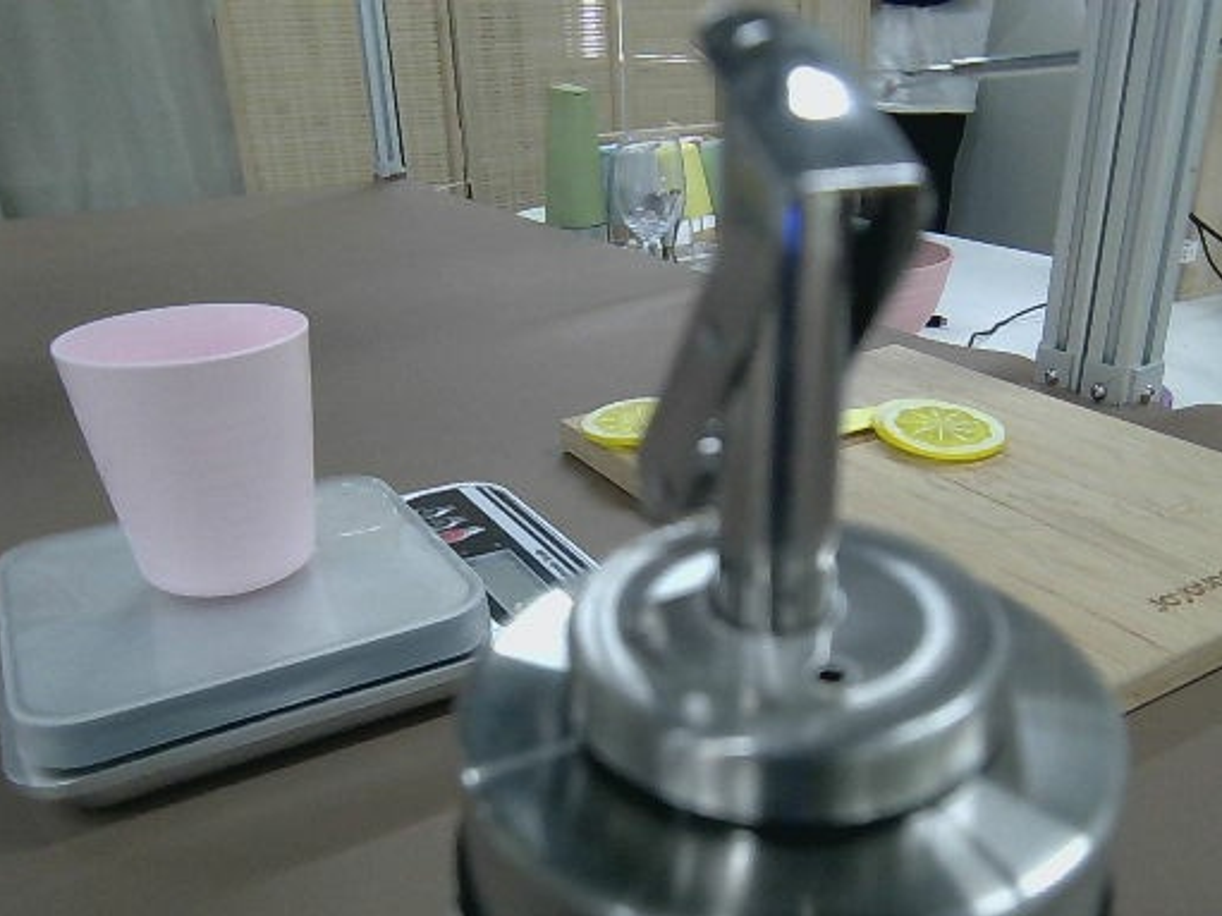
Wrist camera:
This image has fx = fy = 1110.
Operator: In a selfie-style mirrored version of this photo, is the cup on the left side?
Robot: no
Operator: Of the two upright gridlines in a rule-of-thirds overlay, which one, left or right, is closer to the cutting board at <1175, 556>?
Robot: right
